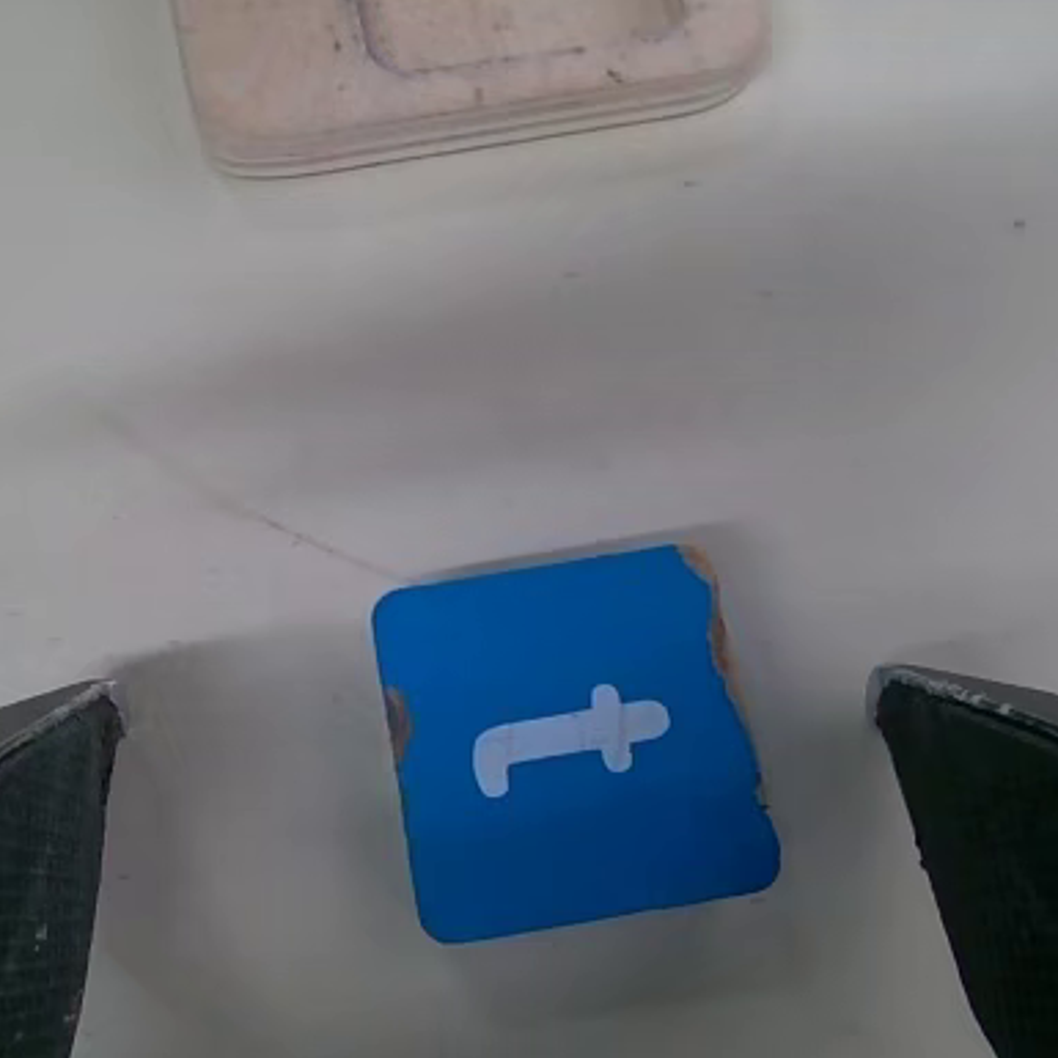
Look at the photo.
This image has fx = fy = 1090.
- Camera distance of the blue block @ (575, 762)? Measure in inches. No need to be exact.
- 4 inches
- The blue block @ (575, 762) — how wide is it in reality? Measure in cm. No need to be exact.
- 3 centimetres
